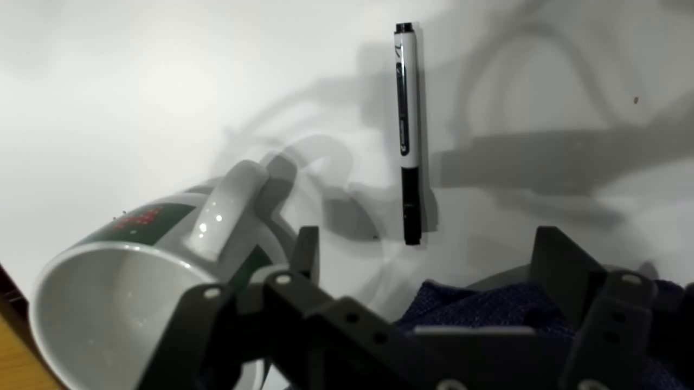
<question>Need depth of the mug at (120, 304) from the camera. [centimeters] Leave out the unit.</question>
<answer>24.4</answer>
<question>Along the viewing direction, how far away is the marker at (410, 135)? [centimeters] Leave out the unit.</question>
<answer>22.3</answer>
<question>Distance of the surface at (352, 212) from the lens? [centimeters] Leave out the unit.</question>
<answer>25.4</answer>
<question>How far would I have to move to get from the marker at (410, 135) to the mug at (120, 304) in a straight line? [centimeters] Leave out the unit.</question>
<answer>20.2</answer>
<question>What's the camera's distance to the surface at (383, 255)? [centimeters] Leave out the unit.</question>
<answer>26.5</answer>
